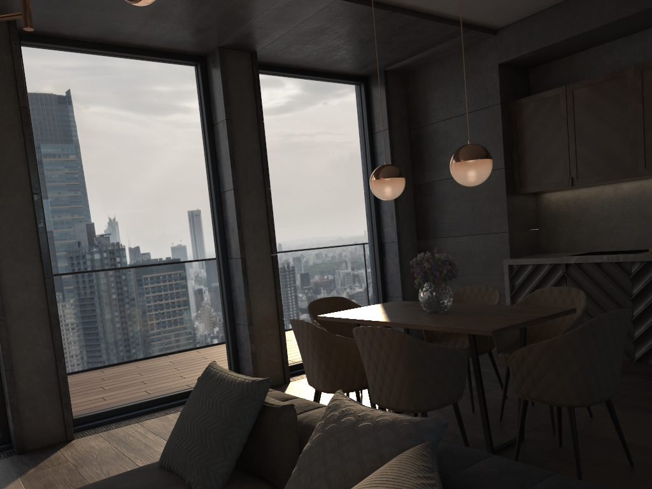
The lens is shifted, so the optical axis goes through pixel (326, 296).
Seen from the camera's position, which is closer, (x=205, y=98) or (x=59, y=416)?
(x=59, y=416)

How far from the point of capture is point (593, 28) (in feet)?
14.7

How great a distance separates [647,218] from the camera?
4787mm

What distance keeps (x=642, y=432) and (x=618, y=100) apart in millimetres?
2725

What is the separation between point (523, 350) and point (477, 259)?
10.0 ft

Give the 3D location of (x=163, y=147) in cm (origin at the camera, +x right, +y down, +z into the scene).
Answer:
(-139, -127, 481)

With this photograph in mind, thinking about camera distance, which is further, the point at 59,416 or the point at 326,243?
the point at 326,243

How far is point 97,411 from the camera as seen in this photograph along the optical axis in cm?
453

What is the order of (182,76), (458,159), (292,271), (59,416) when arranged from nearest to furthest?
(458,159)
(59,416)
(182,76)
(292,271)

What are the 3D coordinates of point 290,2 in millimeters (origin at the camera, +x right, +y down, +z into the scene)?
(-259, -2113, 4053)

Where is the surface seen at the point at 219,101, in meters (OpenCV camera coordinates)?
(-0.92, -1.68, 4.87)

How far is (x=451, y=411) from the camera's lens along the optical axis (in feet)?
13.1

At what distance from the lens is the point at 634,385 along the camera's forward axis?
165 inches

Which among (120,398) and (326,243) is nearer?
(120,398)

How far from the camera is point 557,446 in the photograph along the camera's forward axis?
10.5 feet

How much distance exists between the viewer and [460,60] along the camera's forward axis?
18.1 feet

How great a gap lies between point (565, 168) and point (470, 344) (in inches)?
106

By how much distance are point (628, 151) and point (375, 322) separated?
2.72m

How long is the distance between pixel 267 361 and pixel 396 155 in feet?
8.70

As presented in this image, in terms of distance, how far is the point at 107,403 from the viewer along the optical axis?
458 centimetres

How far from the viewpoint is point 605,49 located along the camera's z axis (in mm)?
4881

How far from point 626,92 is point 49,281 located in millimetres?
4643

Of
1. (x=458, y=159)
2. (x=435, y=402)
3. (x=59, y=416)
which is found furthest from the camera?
(x=59, y=416)
